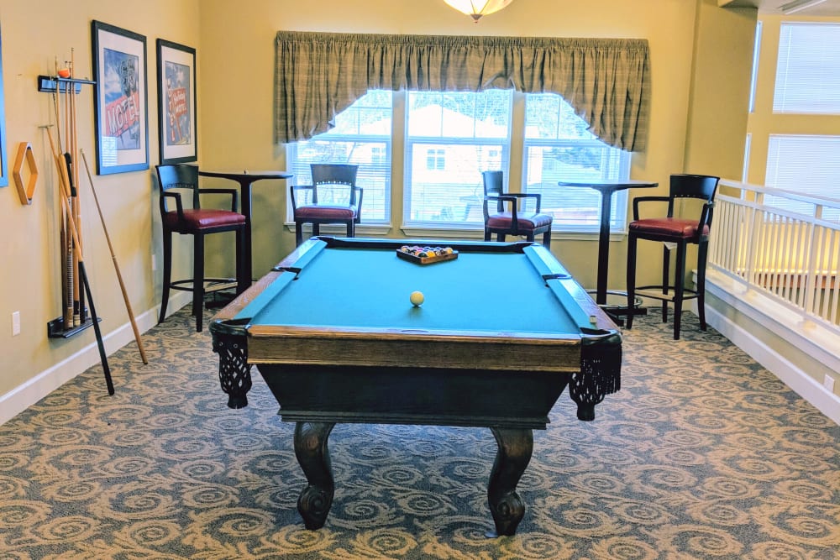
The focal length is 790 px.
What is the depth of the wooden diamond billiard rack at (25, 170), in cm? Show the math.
Edges: (25, 142), (25, 205)
Actual size ≈ 31.1 cm
Size in pixels = 205 - 142 = 63 px
Depth = focal length · actual size / size in pixels = 790 · 31.1 / 63 = 390.0 cm
